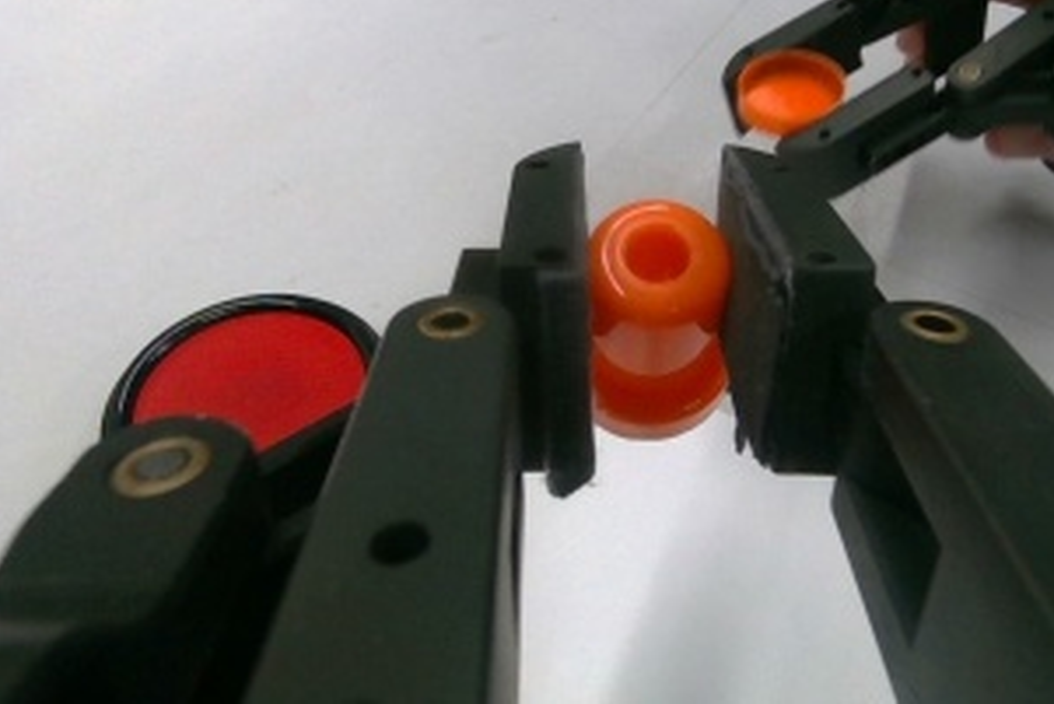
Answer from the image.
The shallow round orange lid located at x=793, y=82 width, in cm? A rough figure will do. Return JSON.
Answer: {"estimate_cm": 3}
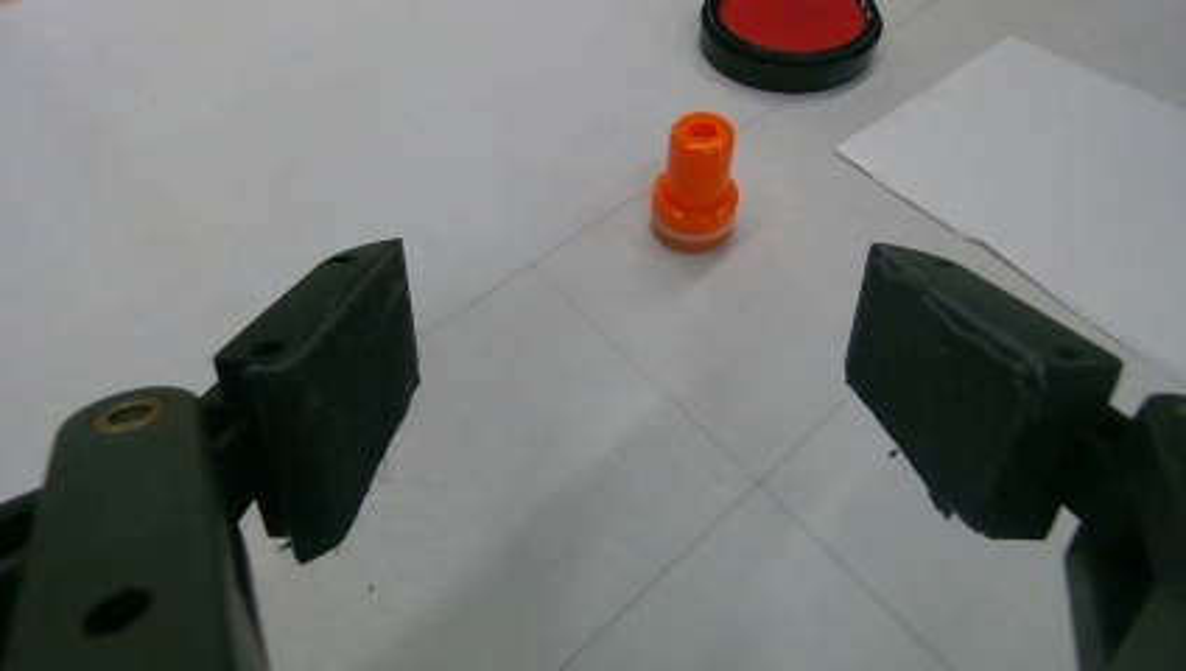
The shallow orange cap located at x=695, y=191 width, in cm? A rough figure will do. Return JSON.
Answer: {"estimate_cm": 2}
